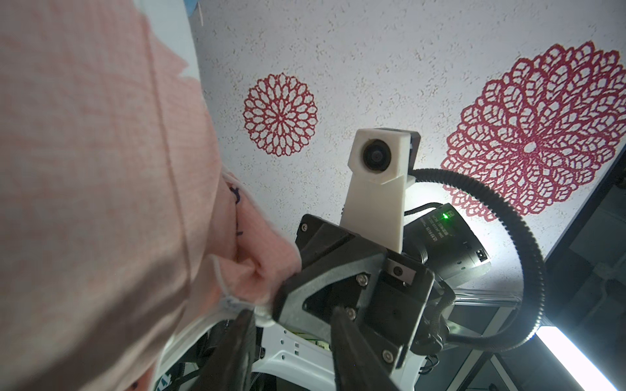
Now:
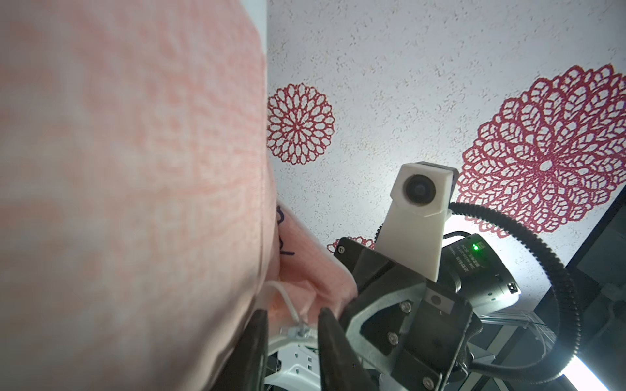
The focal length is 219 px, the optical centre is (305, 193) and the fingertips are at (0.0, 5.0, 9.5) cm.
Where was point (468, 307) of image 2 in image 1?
[429, 275]
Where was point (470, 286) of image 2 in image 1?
[439, 257]
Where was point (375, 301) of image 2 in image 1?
[321, 275]
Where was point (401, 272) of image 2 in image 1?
[359, 244]
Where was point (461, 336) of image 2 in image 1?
[422, 306]
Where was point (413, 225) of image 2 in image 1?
[372, 194]
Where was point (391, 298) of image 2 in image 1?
[341, 271]
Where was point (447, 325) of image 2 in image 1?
[407, 296]
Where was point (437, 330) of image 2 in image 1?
[397, 301]
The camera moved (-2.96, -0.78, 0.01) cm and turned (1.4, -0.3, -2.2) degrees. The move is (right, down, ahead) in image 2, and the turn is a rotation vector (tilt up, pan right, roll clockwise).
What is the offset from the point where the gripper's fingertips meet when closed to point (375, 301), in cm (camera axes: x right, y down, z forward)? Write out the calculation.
Match in image 1: (321, 275)
Lens distortion: small
Without the rotation = (321, 275) rotated by (-1.4, 0.3, 2.2) degrees = (319, 282)
Parallax in x = 319 − 375 = -56 px
Pixels from centre = 319 − 305 = 14 px
Depth = (focal length × move right − pixels from centre × move ahead) / parallax = (219 × (-2.96) − 14 × 0.01) / (-56) = (-648.24 − 0.14) / (-56) = -648.38 / (-56) = 11.6 cm
Right of the camera ≈ 3.7 cm
Down from the camera ≈ 5.4 cm
Offset = (right, down, depth) − fingertips = (3.7, 5.4, 11.6) − (0.0, 5.0, 9.5) = (3.7, 0.4, 2.1) cm
Between the fingers? no
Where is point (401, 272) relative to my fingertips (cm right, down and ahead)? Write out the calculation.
Match in image 1: (359, 244)
Lens distortion: small
Without the rotation = (359, 244) rotated by (-1.4, 0.3, 2.2) degrees = (358, 252)
Parallax in x = 358 − 401 = -43 px
Pixels from centre = 358 − 305 = 53 px
Depth = (focal length × move right − pixels from centre × move ahead) / parallax = (219 × (-2.96) − 53 × 0.01) / (-43) = (-648.24 − 0.53) / (-43) = -648.77 / (-43) = 15.1 cm
Right of the camera ≈ 6.6 cm
Down from the camera ≈ 5.1 cm
Offset = (right, down, depth) − fingertips = (6.6, 5.1, 15.1) − (0.0, 5.0, 9.5) = (6.6, 0.1, 5.6) cm
Between the fingers? no
